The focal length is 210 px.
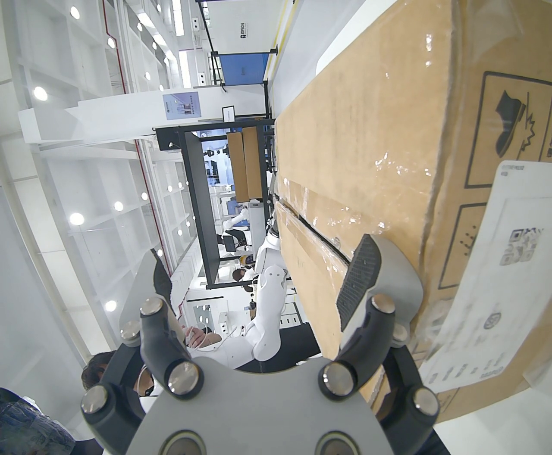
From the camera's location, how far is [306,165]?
0.188 m

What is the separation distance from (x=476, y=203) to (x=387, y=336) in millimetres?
53

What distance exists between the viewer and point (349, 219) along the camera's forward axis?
0.127 m

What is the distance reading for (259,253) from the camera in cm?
58.2

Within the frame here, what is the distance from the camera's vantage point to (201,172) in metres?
1.046

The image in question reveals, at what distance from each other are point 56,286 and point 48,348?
0.943m

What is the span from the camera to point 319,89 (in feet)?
0.448

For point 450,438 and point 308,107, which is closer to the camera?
point 308,107

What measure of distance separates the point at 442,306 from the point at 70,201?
4.946 metres

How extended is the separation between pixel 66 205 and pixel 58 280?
125.4 cm

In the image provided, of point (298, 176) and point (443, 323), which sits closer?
point (443, 323)

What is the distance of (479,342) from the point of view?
91 mm

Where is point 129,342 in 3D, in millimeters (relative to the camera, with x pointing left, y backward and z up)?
(48, -68, -36)

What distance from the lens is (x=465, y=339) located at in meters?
0.088

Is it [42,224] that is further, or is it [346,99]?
[42,224]

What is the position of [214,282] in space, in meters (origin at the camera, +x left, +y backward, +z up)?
(0.302, -1.081, -0.260)

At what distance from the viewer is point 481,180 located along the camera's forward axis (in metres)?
0.063
